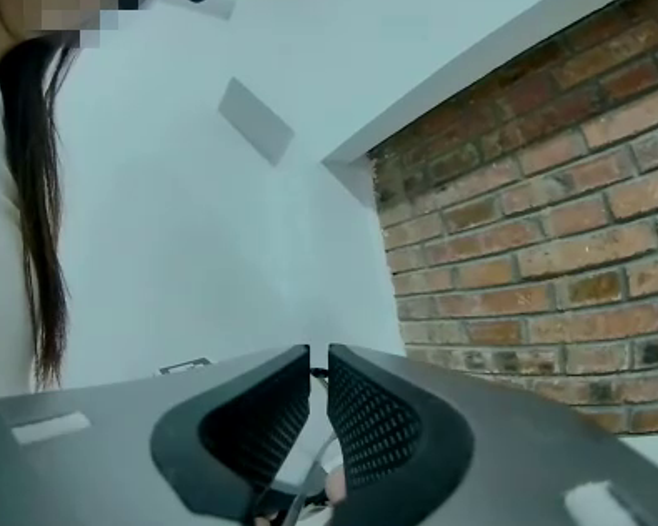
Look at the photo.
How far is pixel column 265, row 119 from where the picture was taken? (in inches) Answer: It's 22.7 in away.
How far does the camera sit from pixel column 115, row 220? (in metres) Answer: About 0.454 m from the camera.
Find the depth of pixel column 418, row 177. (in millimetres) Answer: Roughly 554 mm.
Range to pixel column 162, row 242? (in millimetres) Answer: It's 502 mm away.
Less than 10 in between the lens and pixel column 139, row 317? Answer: No.
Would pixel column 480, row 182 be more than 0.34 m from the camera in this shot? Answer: Yes.
